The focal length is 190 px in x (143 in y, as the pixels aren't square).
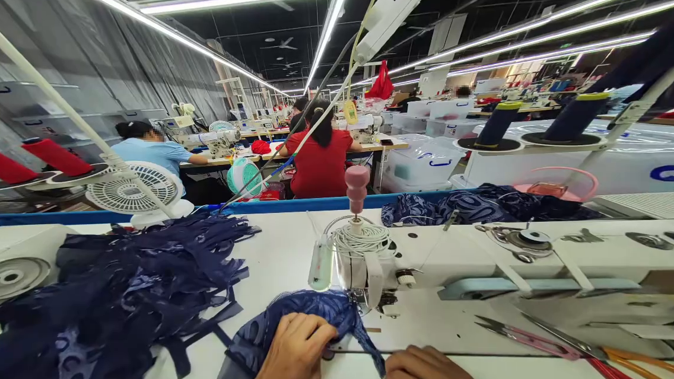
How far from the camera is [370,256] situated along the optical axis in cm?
18.6

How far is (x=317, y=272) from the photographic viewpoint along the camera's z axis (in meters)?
0.219

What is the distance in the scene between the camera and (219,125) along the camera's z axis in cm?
154.6

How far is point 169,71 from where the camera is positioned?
3314 millimetres

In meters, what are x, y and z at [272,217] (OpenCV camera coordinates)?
(-0.214, 0.123, 0.590)

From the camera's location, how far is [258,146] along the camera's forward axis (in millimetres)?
1395

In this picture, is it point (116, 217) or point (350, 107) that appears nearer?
point (350, 107)

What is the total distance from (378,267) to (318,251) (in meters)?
0.095

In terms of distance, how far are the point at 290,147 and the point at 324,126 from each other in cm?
26.5

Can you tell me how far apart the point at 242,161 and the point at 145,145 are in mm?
554

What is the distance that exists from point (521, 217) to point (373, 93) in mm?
1622

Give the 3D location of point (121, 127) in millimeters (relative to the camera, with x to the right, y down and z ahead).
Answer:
(-1295, -499, 949)

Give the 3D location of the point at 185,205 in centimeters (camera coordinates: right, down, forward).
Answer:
(-58.0, 7.9, 63.3)

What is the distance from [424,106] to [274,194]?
3759 mm

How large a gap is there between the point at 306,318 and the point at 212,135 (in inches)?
62.38

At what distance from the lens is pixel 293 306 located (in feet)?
1.031

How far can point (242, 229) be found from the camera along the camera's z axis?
51.8cm

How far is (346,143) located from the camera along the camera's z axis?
110.8 centimetres

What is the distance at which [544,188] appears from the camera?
1.463ft
